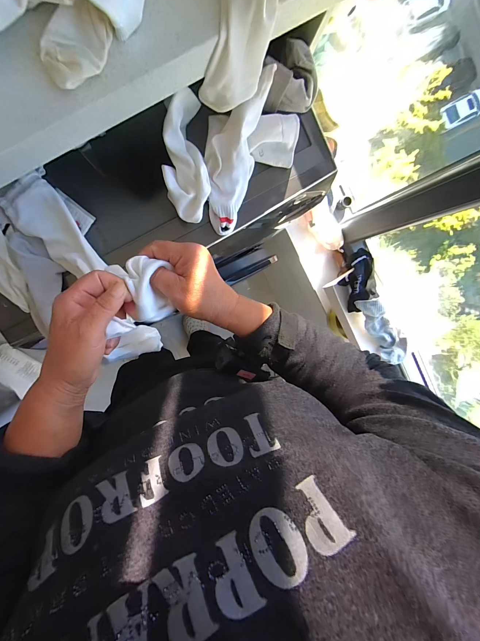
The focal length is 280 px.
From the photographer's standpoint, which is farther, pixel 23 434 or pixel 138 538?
pixel 23 434

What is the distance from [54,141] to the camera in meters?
0.270

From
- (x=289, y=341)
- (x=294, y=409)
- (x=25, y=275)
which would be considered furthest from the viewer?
(x=25, y=275)

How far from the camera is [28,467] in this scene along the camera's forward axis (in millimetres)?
233

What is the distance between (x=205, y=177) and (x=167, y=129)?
0.235 ft

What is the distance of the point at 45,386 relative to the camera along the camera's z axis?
23.5cm

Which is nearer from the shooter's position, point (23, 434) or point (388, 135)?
point (23, 434)

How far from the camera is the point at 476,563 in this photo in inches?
5.68

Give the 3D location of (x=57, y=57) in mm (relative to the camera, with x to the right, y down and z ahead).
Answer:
(-161, -229, 233)

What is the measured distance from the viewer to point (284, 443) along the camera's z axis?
21.2cm

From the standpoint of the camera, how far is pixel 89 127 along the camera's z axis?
277mm

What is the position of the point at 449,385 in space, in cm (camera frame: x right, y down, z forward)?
(65.7, 20.6, 91.8)

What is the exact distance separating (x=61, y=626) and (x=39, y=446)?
134 millimetres

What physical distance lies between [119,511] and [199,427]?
0.082m

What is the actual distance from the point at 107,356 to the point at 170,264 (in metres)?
0.122

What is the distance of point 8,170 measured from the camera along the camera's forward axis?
0.893 feet

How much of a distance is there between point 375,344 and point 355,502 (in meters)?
0.723

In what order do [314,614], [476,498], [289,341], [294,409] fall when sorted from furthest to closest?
[289,341], [294,409], [476,498], [314,614]

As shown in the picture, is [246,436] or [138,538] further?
[246,436]

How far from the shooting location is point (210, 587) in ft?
0.470

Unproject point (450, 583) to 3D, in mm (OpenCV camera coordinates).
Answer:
(101, 128, 140)

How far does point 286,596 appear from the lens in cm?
14.0
